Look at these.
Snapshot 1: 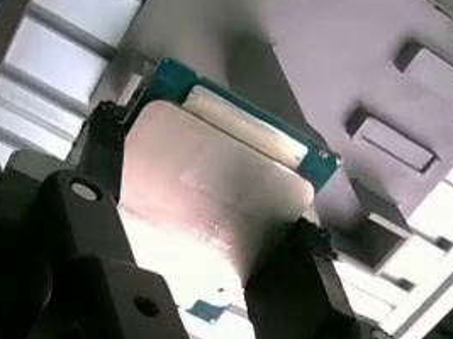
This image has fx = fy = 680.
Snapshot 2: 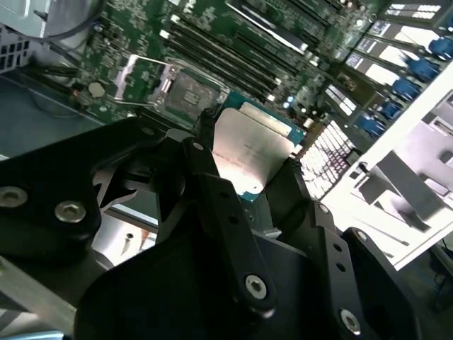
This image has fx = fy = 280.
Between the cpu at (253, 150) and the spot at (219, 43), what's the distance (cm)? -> 23.9
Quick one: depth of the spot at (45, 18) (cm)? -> 25.5
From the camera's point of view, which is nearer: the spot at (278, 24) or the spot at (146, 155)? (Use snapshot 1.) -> spot at (146, 155)
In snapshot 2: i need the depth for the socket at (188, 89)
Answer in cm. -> 36.6
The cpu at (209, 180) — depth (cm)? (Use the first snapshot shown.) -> 14.7
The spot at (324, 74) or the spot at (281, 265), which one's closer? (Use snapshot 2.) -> spot at (281, 265)
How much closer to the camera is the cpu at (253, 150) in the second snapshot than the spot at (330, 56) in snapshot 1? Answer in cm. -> 26.3
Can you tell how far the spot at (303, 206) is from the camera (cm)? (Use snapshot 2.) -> 12.5
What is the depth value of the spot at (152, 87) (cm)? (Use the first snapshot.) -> 13.6
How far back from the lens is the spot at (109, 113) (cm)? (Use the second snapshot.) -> 38.7
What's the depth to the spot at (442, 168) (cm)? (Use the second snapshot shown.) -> 44.2
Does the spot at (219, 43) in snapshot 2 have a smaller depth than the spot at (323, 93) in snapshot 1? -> Yes
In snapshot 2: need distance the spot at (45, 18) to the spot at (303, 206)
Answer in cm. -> 28.4
